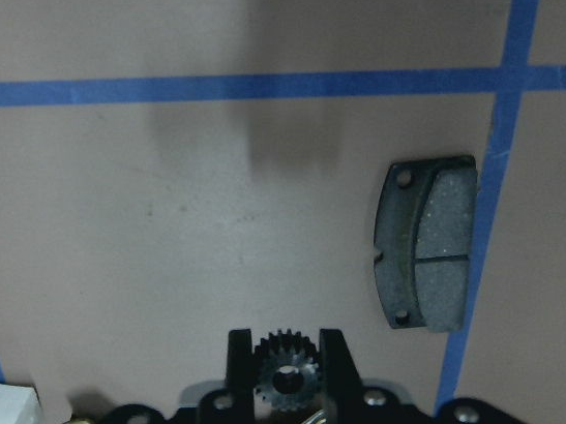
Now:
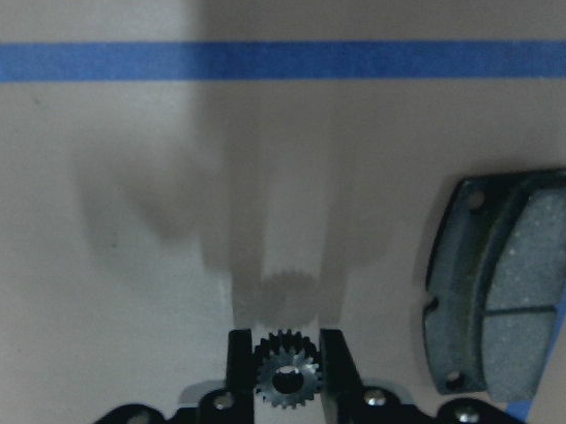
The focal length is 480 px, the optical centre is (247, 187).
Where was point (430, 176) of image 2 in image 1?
[370, 163]
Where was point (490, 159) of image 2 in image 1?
[412, 150]
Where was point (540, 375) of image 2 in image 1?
[463, 310]
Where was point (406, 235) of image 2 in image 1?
[356, 205]
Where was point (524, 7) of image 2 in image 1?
[423, 48]
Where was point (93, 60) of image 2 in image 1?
[138, 89]
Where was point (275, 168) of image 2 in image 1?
[261, 158]
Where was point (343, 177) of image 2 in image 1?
[308, 164]
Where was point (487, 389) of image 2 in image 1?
[425, 322]
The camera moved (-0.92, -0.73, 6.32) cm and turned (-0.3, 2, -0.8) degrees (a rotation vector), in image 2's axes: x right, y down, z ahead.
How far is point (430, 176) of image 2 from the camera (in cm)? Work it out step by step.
Match in image 1: (370, 163)
Lens distortion: small
Corrected for the turn = (370, 163) rotated by (0.3, -2, 0.8) degrees = (353, 162)
Parallax in x = 353 − 430 = -77 px
Pixels from centre = 353 − 247 = 106 px
Depth = (focal length × move right − pixels from centre × move ahead) ÷ parallax = (480 × (-0.92) − 106 × 6.32) ÷ (-77) = (-441.6 − 669.92) ÷ (-77) = -1111.52 ÷ (-77) = 14.4 cm
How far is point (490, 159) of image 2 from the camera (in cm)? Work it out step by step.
Match in image 1: (412, 150)
Lens distortion: small
Corrected for the turn = (412, 150) rotated by (0.3, -2, 0.8) degrees = (394, 150)
Parallax in x = 394 − 490 = -96 px
Pixels from centre = 394 − 247 = 147 px
Depth = (focal length × move right − pixels from centre × move ahead) ÷ parallax = (480 × (-0.92) − 147 × 6.32) ÷ (-96) = (-441.6 − 929.04) ÷ (-96) = -1370.64 ÷ (-96) = 14.3 cm
